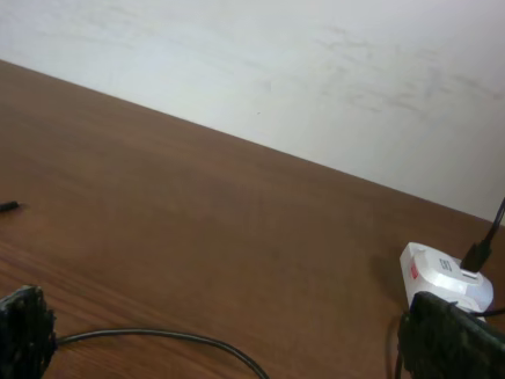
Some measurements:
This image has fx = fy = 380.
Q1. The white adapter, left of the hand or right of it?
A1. Right.

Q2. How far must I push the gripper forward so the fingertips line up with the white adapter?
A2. 7.7 in.

